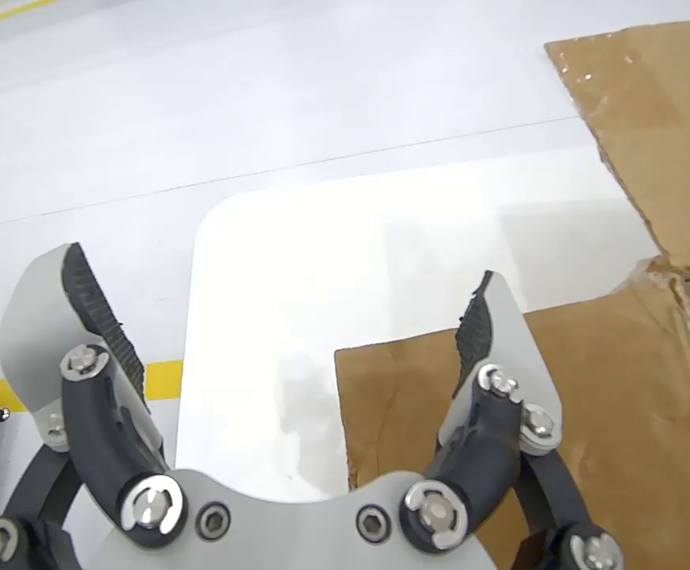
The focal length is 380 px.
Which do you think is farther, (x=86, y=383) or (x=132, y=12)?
(x=132, y=12)

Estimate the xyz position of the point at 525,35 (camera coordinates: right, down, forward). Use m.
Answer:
(0.659, -0.903, 1.379)

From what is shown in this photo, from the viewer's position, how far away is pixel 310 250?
31.4 cm

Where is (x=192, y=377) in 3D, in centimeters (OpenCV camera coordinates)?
(-11.3, 6.9, 27.4)

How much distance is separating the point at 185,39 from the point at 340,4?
712 millimetres

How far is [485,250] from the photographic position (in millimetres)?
308

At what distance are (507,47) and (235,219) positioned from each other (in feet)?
4.808

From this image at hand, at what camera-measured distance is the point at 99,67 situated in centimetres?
152.5

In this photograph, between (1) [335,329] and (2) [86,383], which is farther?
(1) [335,329]

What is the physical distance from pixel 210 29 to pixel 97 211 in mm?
1028

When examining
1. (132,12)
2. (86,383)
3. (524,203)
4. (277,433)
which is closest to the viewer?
(86,383)

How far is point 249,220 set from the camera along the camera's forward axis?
1.073 ft

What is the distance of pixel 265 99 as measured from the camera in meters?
1.329

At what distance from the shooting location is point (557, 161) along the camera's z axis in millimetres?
338

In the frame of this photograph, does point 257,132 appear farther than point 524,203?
Yes

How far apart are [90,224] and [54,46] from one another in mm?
1340

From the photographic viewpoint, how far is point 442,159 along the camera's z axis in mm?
1160

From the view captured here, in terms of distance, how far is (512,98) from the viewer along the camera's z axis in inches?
49.14

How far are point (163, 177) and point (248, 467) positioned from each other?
1.209 metres

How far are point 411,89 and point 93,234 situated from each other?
1.183 m

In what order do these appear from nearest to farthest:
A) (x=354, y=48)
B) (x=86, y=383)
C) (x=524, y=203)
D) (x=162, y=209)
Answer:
(x=86, y=383) < (x=524, y=203) < (x=162, y=209) < (x=354, y=48)

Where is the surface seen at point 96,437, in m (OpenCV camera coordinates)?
(-0.047, 0.029, 0.067)

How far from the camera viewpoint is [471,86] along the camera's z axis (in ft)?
4.211
